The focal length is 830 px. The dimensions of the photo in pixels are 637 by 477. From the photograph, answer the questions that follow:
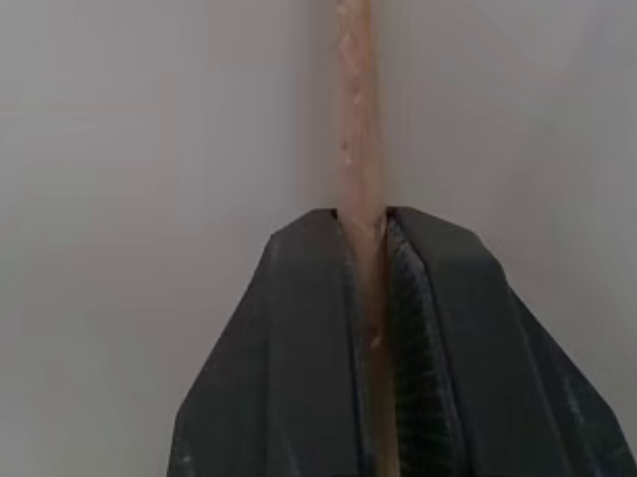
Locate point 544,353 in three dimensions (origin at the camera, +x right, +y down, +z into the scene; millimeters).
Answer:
(19, 10, 71)

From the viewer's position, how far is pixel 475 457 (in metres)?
0.064

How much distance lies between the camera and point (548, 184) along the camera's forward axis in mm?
103

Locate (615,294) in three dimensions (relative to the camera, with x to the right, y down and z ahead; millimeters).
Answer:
(35, 7, 100)

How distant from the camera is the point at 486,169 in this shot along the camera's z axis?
0.339 ft

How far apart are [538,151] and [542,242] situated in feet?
0.039

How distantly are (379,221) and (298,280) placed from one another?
0.93 inches

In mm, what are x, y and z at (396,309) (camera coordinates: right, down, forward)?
(8, 7, 87)

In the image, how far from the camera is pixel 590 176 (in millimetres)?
103

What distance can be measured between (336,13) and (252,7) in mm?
13

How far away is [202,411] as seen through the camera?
66 millimetres

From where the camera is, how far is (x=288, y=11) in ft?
0.357

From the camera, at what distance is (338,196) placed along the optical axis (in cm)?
10.0

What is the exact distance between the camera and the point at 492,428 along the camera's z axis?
6.5 centimetres

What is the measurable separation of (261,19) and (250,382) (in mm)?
58

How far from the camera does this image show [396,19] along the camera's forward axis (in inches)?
4.26
